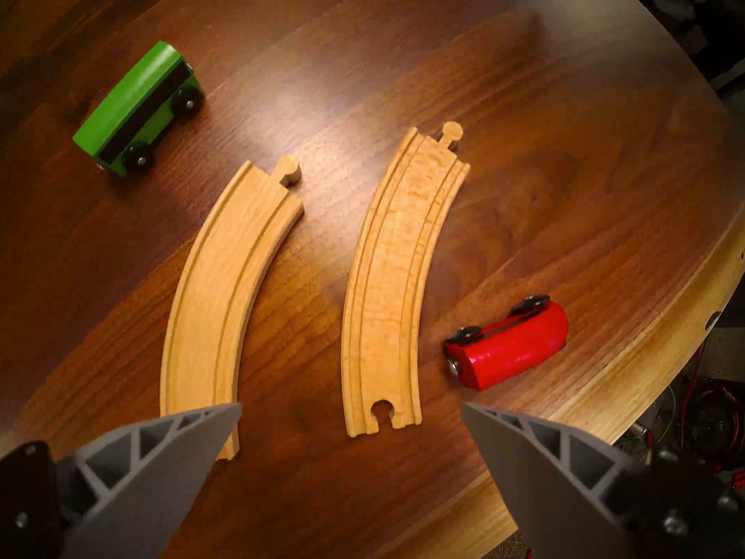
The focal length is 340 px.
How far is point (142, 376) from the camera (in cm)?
18.3
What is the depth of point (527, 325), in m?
0.154
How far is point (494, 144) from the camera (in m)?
0.188
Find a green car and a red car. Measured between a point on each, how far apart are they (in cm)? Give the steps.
Green car: at (137, 109), depth ≈ 15.3 cm
Red car: at (507, 351), depth ≈ 15.0 cm
Gap in the image plane ≈ 21.9 cm
Depth gap = 15.3 - 15.0 = 0.3 cm
Total distance = √(gap in the image plane² + depth gap²) = √(21.9² + 0.3²) = 21.9 cm
